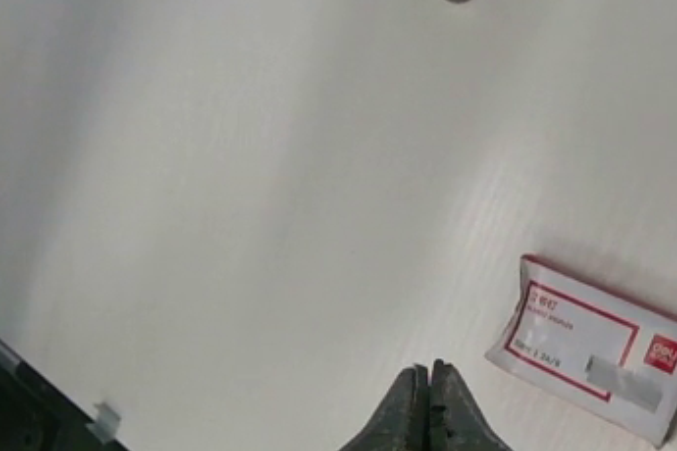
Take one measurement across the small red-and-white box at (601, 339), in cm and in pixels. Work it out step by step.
True size ~ 3.8 cm
Opposite edges: (576, 402), (620, 295)
Apparent size = sqrt((620 - 576)**2 + (402 - 295)**2) = 116 px
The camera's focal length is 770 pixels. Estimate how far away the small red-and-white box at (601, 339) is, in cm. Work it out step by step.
Depth = focal length * true size / apparent size = 770 * 3.8 / 116 = 25.2 cm
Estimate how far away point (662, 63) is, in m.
0.25
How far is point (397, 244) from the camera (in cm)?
30.4
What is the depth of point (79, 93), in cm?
40.7
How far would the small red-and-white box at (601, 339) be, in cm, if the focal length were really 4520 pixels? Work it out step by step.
Depth = focal length * true size / apparent size = 4520 * 3.8 / 116 = 148.1 cm
